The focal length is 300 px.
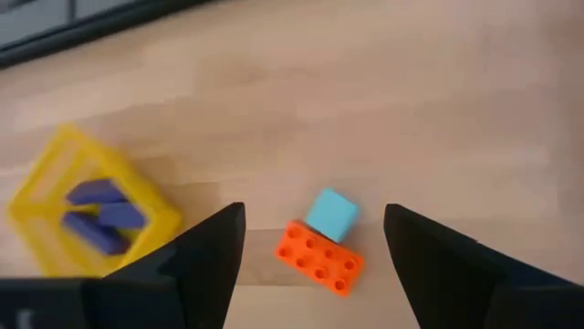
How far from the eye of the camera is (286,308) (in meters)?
0.242

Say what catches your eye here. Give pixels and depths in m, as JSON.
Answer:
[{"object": "teal block", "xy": [330, 215], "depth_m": 0.218}, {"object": "orange-red block", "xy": [319, 259], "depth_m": 0.225}]

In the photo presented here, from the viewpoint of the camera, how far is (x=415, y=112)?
0.762 ft

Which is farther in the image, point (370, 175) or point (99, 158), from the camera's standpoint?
point (99, 158)

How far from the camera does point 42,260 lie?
9.73 inches

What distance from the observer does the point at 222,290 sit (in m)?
0.080

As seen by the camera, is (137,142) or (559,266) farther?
(137,142)

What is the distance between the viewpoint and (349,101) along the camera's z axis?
0.823ft

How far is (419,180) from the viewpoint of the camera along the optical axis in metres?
0.224

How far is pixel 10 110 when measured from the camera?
41.0 centimetres

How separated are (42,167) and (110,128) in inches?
3.20

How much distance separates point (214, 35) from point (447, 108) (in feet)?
0.770

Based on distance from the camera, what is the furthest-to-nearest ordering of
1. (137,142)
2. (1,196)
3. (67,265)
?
1. (1,196)
2. (137,142)
3. (67,265)

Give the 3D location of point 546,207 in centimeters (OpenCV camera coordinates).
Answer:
(17.2, 3.1, 19.6)

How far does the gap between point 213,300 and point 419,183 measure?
7.57 inches

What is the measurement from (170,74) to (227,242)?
291mm

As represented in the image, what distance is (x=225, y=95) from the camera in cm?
29.1

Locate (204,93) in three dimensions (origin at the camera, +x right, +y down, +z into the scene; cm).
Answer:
(-8.8, -6.9, 30.0)
